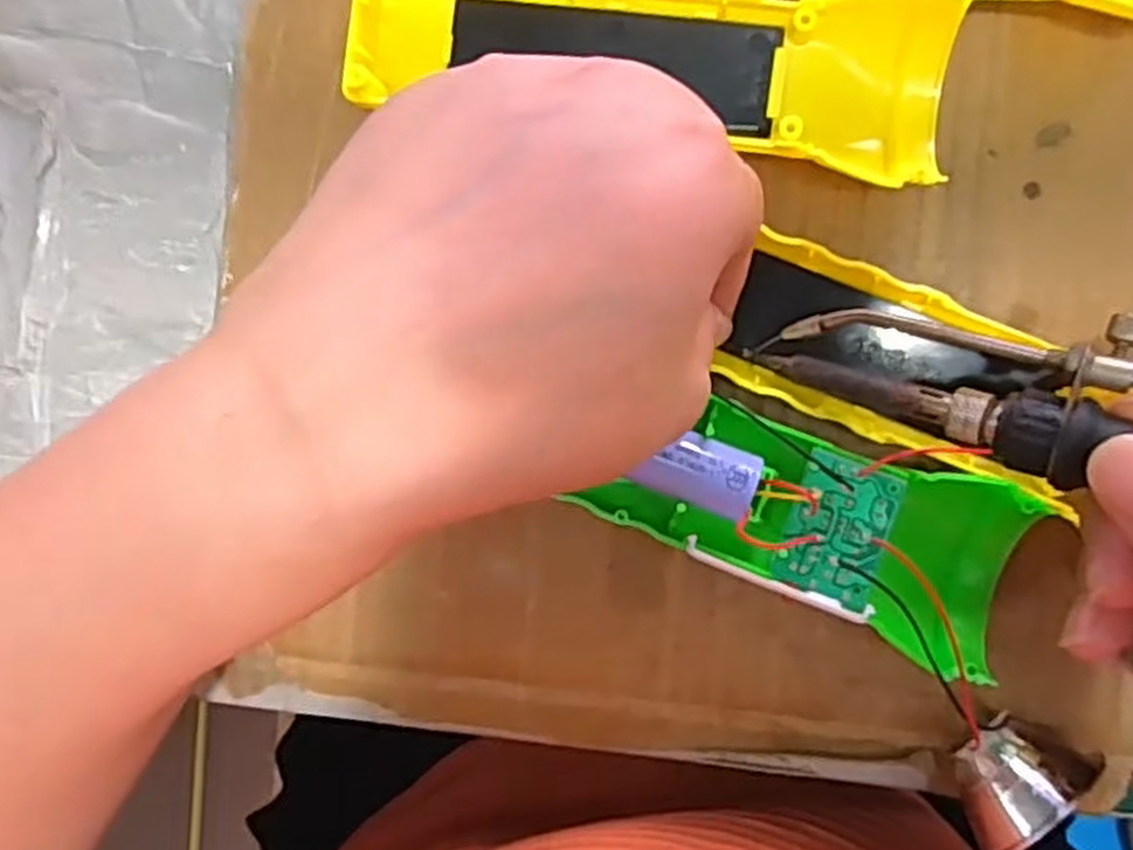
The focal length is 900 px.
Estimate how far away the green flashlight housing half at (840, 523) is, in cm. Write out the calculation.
Edge pixels: (570, 497), (986, 647)
True size ≈ 11.9 cm
Size in the image = √((986 − 570)² + (647 − 497)²) = 442 px
Distance = focal length × true size / size in the image = 900 × 11.9 / 442 = 24.2 cm
